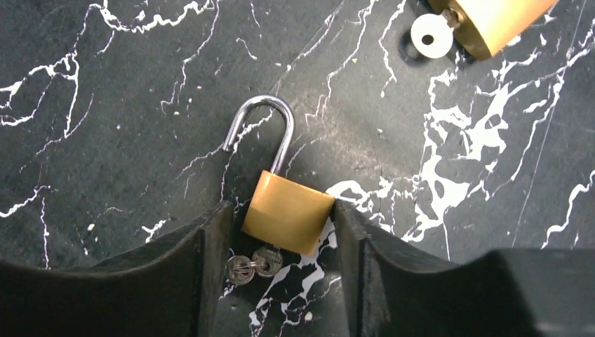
### Between the silver shackle seen at (263, 100) and the small key seen at (267, 256), which lies closer to the gripper fingers?
The small key

### Relative to my fingertips, how far to the side is the brass padlock seen at (290, 207)?
0.004 m right

